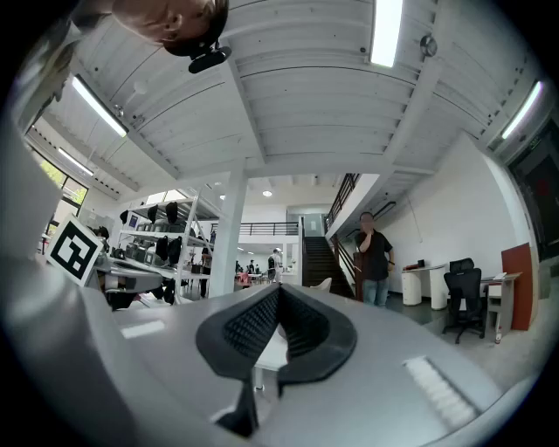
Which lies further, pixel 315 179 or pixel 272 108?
pixel 315 179

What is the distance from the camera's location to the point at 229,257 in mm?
1521

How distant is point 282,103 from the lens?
1.213 m

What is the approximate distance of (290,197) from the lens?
7276mm

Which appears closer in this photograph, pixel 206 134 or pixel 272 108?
pixel 272 108

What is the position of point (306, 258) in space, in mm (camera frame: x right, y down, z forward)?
(584, 1003, 3293)

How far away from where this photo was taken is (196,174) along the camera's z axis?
2.115m

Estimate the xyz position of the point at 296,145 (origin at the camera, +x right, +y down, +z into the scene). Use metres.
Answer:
(0.191, -1.109, 1.785)

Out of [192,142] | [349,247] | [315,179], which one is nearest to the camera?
[192,142]

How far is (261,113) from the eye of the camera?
4.342ft

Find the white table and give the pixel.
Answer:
(270, 347)

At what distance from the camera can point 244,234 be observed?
291.33 inches

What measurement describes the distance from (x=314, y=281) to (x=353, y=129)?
389.0cm

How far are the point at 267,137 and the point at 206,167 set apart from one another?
130.3 cm

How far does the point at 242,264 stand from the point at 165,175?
5773 millimetres

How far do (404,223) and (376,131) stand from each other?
8.088 ft

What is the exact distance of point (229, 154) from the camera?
194.0 cm

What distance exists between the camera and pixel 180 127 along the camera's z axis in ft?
4.474
